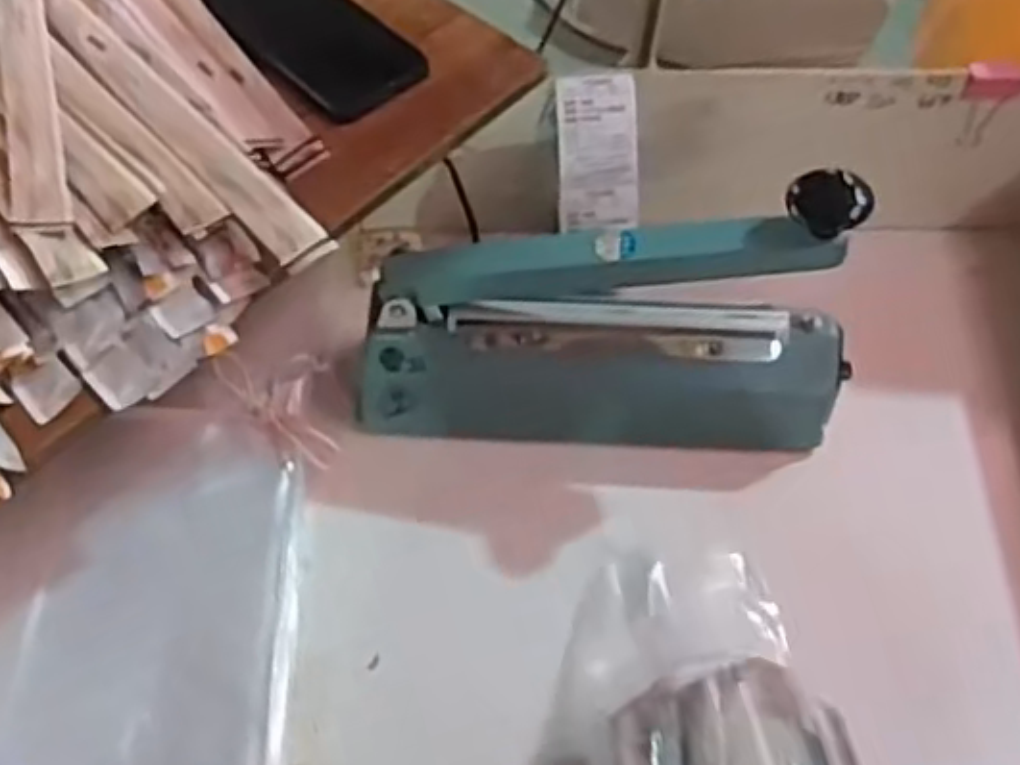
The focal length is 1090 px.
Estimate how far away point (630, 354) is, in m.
0.626
